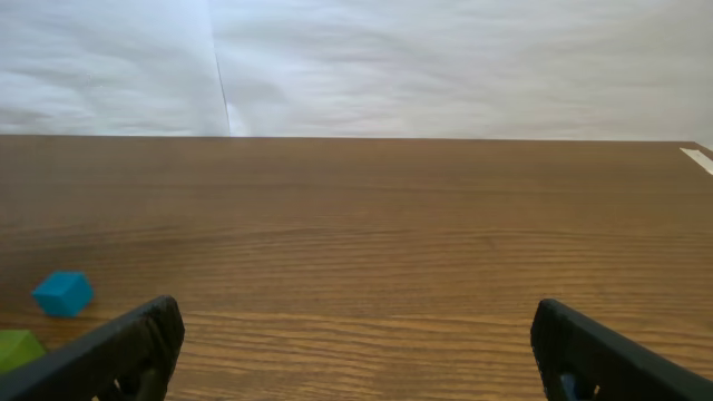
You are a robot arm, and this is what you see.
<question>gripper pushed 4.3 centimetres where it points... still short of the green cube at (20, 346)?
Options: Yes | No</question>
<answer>Yes</answer>
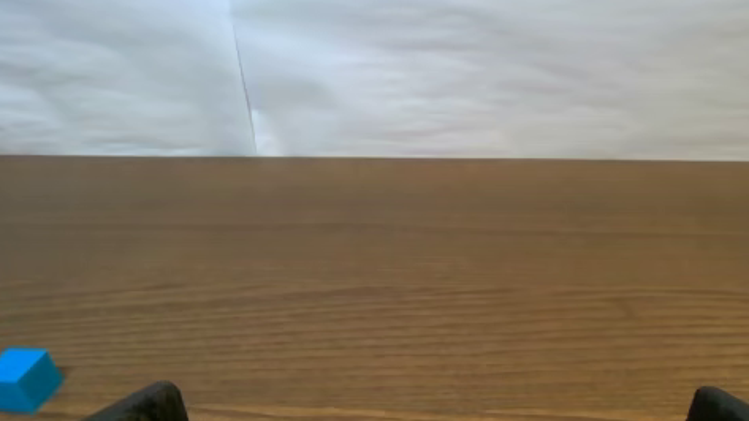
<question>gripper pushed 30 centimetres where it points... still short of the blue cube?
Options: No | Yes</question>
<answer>No</answer>
